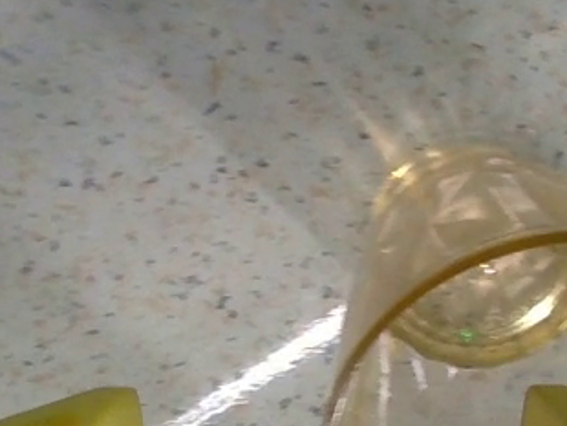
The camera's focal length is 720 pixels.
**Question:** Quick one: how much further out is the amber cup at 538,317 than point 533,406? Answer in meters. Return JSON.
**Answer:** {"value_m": 0.093}

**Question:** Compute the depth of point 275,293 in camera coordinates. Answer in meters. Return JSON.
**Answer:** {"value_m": 0.188}

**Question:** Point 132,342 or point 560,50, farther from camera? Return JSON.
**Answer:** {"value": "point 132,342"}

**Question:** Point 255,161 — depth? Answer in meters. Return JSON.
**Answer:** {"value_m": 0.177}

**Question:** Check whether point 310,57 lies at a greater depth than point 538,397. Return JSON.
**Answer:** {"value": true}

